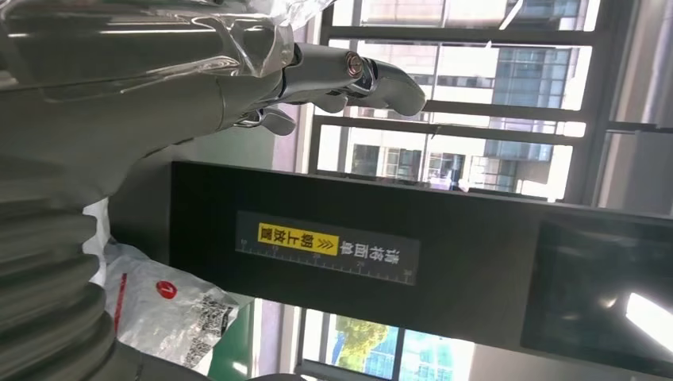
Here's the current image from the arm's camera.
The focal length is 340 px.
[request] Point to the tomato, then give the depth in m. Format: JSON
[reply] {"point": null, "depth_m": null}
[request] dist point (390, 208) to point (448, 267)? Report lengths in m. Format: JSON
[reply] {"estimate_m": 0.078}
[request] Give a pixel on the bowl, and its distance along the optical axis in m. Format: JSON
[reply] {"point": null, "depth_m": null}
